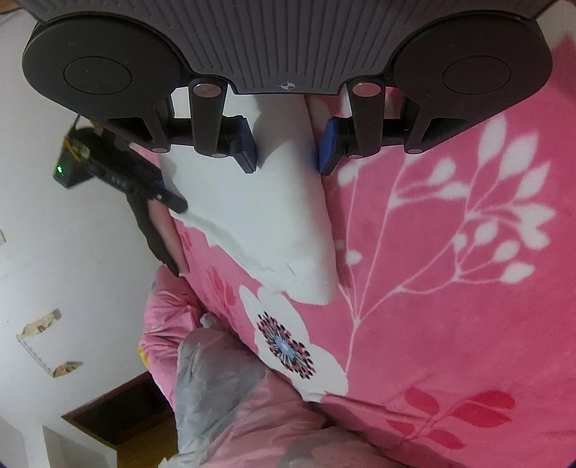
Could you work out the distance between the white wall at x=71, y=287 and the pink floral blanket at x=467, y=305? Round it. Roughly 68 in.
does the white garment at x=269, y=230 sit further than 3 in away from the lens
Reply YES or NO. YES.
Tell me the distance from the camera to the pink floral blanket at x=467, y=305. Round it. Roughly 5 in.
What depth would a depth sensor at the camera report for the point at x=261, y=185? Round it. Roughly 7 in.
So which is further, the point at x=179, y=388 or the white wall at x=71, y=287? The white wall at x=71, y=287.
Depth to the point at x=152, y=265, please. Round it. Roughly 60 in.
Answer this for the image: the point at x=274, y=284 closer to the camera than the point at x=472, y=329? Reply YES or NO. NO.
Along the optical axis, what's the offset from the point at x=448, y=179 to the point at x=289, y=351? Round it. Roughly 11 in.
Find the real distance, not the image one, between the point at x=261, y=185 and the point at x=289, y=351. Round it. Roughly 12 in.
